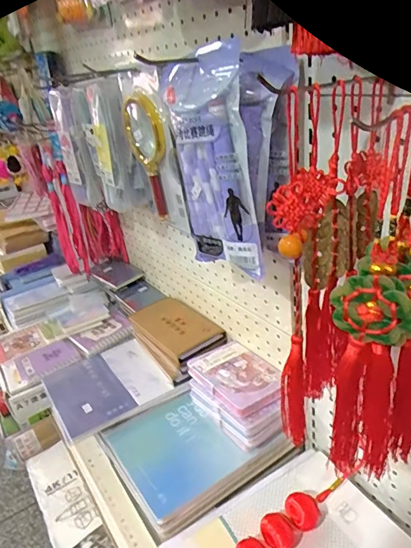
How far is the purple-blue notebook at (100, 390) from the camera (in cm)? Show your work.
Opposite edges: (54, 415), (156, 364)
Actual span: about 20.9 cm
Apparent span = sqrt((156 - 54)^2 + (415 - 364)^2) = 114 px
Focal length: about 430 px
Depth = focal length * actual span / apparent span = 430 * 20.9 / 114 = 78.8 cm
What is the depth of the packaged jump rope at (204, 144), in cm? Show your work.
Opposite edges: (215, 41), (241, 270)
Actual span: about 25.9 cm
Apparent span = sqrt((241 - 215)^2 + (270 - 41)^2) = 230 px
Depth = focal length * actual span / apparent span = 430 * 25.9 / 230 = 48.4 cm
